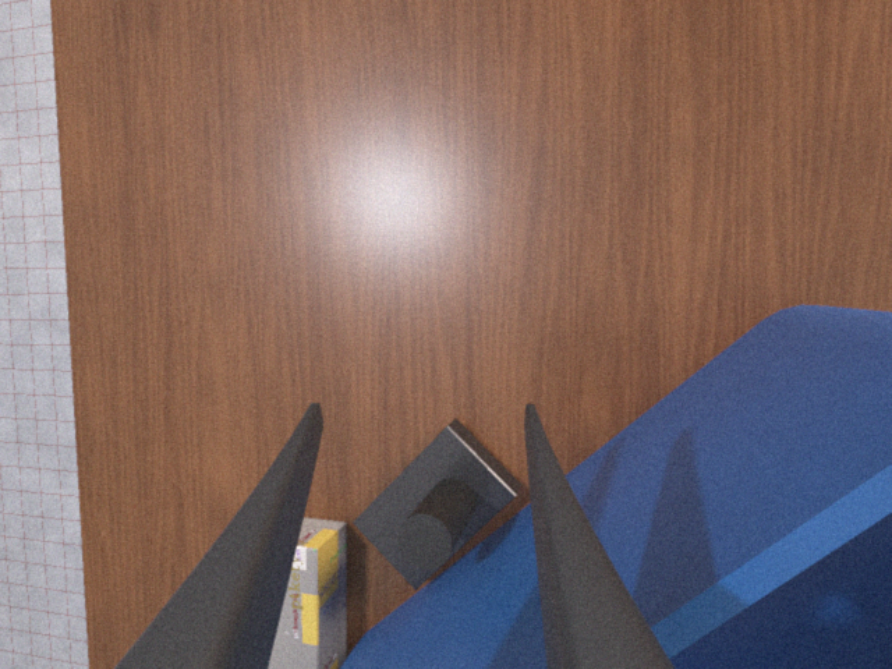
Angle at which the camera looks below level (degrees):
75
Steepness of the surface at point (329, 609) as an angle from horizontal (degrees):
90
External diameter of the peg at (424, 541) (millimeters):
23
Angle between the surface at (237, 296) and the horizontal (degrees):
0
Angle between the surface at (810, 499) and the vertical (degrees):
0
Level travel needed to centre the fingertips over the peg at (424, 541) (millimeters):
80
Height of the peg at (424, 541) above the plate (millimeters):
49
